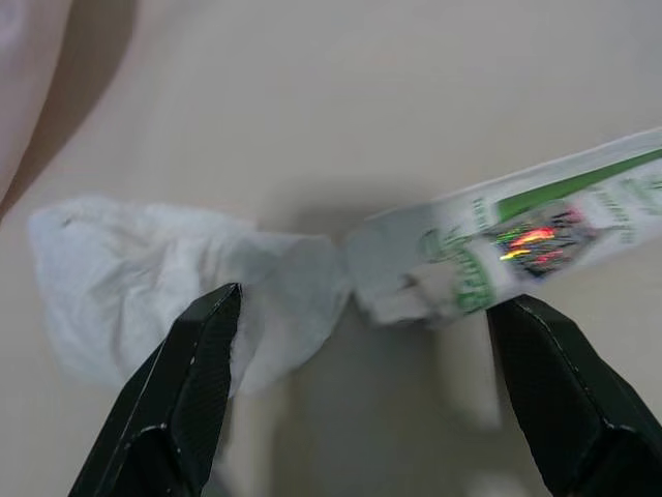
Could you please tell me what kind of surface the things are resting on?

They are resting on a plain, smooth, pale surface.

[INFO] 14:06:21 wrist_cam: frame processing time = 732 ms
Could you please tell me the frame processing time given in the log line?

732 ms

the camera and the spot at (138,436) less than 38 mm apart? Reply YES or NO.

NO.

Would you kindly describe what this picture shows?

Two black gripper fingers are near a crumpled white tissue-like item and a white packet with green print and a shiny, colorful patch.

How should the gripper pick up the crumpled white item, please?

Gently, with a light pinch.

